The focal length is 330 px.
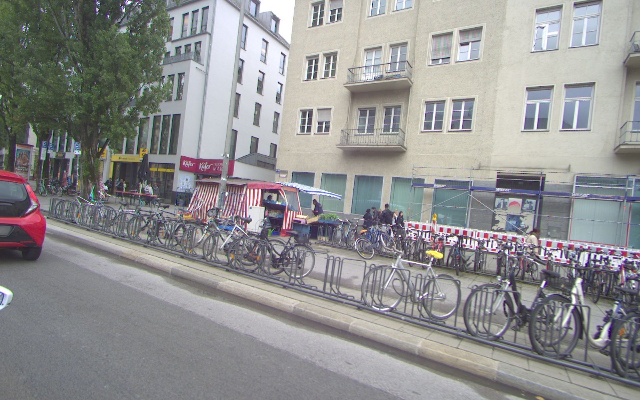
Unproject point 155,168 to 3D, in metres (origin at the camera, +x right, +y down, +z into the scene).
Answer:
(-15.59, -3.69, 30.86)

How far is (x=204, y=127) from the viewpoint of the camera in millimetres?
30154

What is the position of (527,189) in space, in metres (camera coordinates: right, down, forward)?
(11.74, -1.06, 18.74)

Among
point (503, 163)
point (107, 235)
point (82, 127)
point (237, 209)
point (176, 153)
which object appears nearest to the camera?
point (107, 235)

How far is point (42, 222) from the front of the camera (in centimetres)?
550

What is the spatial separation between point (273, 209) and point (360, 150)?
9241 mm

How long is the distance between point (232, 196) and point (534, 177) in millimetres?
15223

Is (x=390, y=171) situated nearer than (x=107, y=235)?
No

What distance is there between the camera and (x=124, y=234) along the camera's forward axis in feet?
27.7

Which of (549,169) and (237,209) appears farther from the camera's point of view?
(549,169)

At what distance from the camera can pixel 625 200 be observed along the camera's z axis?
14015 millimetres

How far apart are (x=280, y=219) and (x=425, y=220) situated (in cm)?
939

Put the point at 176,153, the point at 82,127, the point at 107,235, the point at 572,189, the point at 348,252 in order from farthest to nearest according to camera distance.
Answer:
the point at 176,153, the point at 82,127, the point at 572,189, the point at 348,252, the point at 107,235

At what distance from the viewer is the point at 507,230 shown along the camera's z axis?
17180 millimetres

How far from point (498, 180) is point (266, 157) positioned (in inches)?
814

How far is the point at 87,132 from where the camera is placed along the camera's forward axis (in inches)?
779

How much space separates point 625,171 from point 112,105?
26.2 m

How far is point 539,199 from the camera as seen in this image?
1567 cm

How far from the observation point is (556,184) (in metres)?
16.2

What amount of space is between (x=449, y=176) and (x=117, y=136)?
61.8ft

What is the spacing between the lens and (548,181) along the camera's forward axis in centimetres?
1547

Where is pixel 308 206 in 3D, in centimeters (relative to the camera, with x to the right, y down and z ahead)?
(-92, -17, 2434)

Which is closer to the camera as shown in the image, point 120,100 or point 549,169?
point 549,169
